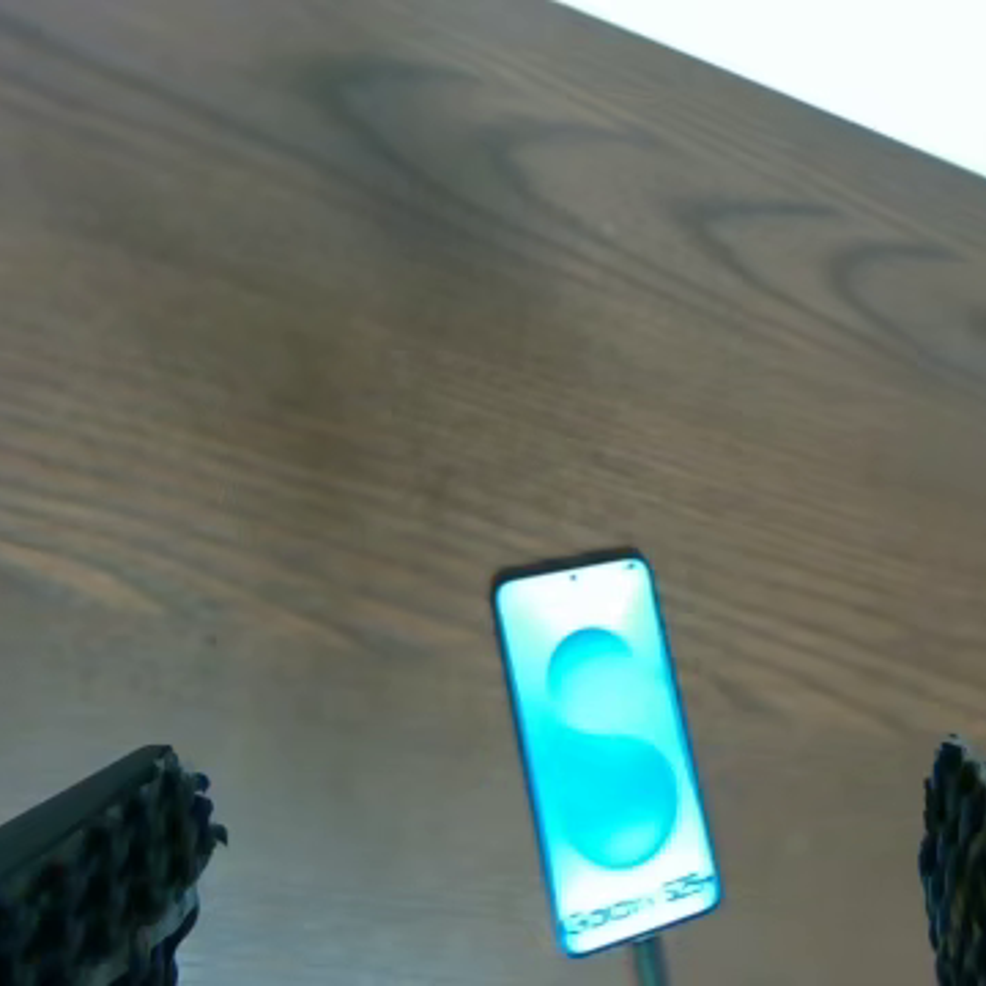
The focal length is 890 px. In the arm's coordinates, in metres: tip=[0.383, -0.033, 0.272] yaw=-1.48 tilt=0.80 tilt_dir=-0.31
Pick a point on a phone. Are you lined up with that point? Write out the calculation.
Phone: at (631, 875)
Where the gripper would land if lowered straight down: (301, 757)
Gap right in the image ≈ 0.137 m
Gap up in the image ≈ -0.048 m
Image right, in the arm's axes = (cos(yaw), sin(yaw)) = (cos(-1.48), sin(-1.48)) = (0.091, -0.996)
Image up, in the arm's axes = (-sin(yaw), cos(yaw)) = (0.996, 0.091)
Move = gap right × image right + gap up × image up = 0.137 × (0.091, -0.996) + (-0.048) × (0.996, 0.091) = (-0.035, -0.141) m
Target = tip + move = (0.383, -0.033) + (-0.035, -0.141) = (0.348, -0.174) m
Length of the move = √((-0.035)² + (-0.141)²) = 0.145 m
Lined up (within 0.02 m)? 0.145 ≥ 0.02, so no
